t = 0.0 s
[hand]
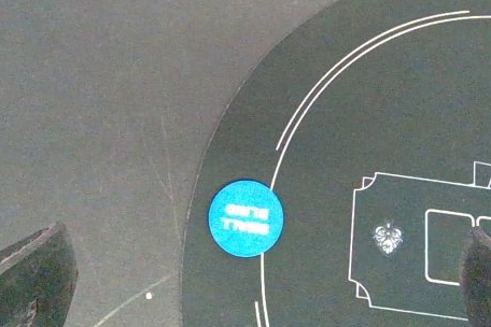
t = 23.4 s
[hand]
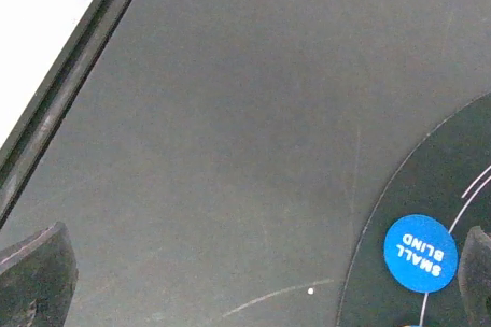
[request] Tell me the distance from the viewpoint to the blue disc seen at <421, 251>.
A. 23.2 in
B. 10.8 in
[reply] B
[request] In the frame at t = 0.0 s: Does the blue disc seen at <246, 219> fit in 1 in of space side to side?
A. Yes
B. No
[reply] B
